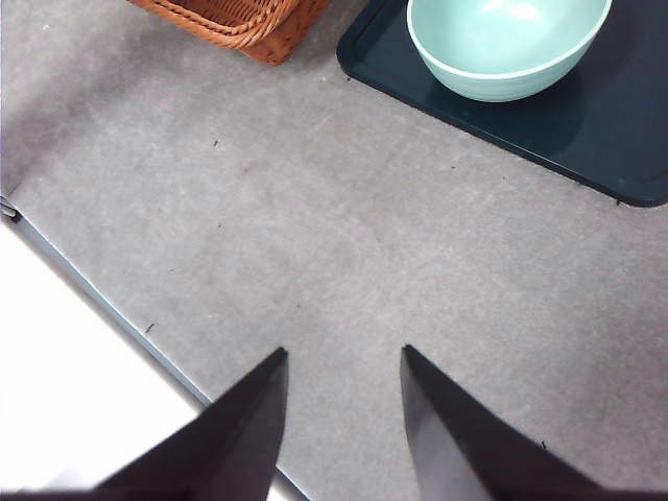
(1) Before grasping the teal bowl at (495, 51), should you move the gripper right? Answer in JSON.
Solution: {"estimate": true}
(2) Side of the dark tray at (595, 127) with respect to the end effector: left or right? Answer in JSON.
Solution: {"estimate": "right"}
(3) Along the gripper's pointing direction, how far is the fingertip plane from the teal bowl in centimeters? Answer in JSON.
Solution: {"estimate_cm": 27}
